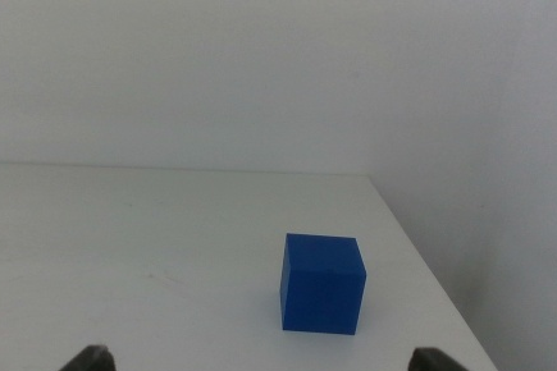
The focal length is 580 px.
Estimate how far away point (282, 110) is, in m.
0.621
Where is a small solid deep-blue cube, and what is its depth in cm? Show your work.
Pixel: (324, 268)
Edge pixels: (319, 332), (326, 236)
Span in the image = sqrt((326 - 319)^2 + (332 - 236)^2) = 96 px
Physical span ≈ 6.7 cm
Distance from the camera = focal length * physical span / span in the image = 580 * 6.7 / 96 = 40.5 cm
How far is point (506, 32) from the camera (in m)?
0.598
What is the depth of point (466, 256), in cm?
69.6
